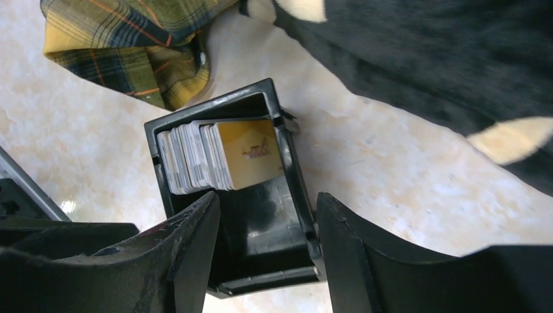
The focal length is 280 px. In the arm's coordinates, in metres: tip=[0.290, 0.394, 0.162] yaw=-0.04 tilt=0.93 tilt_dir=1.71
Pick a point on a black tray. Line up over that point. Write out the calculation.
Black tray: at (267, 255)
Where the gripper would land: (290, 188)
Offset right in the image ≈ -0.039 m
Offset up in the image ≈ -0.077 m
Image right, in the arm's axes = (cos(yaw), sin(yaw)) = (cos(-0.04), sin(-0.04)) = (0.999, -0.040)
Image up, in the arm's axes = (-sin(yaw), cos(yaw)) = (0.040, 0.999)
Move = offset right × image right + offset up × image up = -0.039 × (0.999, -0.040) + (-0.077) × (0.040, 0.999) = (-0.042, -0.075) m
Goal = tip + move = (0.290, 0.394) + (-0.042, -0.075) = (0.248, 0.319) m
Distance to move = √((-0.042)² + (-0.075)²) = 0.086 m
Lined up before the move (within 0.02 m)? 0.086 ≥ 0.02, so no
